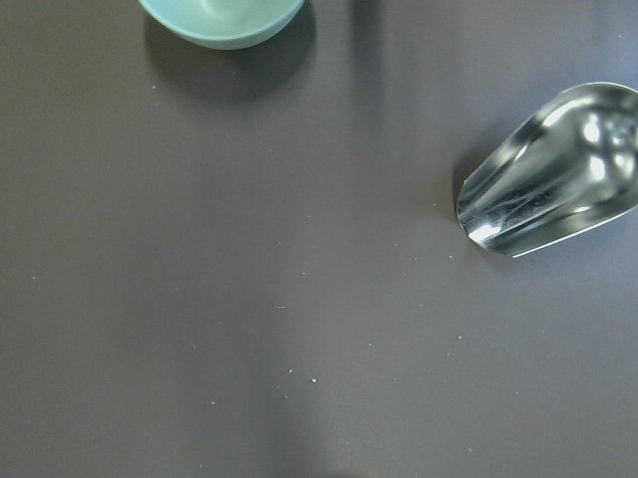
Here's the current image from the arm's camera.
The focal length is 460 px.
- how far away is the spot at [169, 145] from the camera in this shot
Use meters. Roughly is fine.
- The camera is 0.36 meters from the spot at [169, 145].
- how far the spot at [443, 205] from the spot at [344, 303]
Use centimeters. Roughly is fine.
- They're about 11 centimeters apart.
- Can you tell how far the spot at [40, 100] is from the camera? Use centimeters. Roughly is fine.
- Maybe 36 centimeters.
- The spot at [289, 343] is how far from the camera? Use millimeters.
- The camera is 359 millimeters from the spot at [289, 343].
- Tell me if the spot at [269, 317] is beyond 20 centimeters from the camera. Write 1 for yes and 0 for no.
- 1
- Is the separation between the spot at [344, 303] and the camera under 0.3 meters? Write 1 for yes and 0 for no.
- 0
